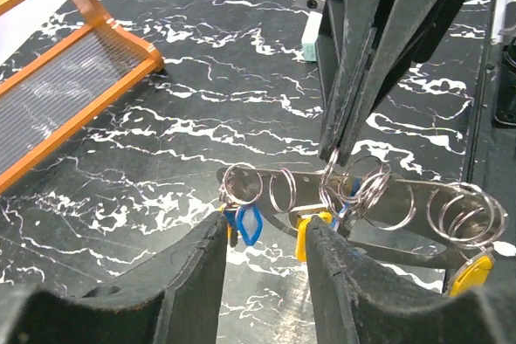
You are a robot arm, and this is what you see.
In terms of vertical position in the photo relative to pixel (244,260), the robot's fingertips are further up.
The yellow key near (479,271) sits 10.7 cm from the gripper's fingertips.
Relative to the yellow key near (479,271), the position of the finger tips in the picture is higher.
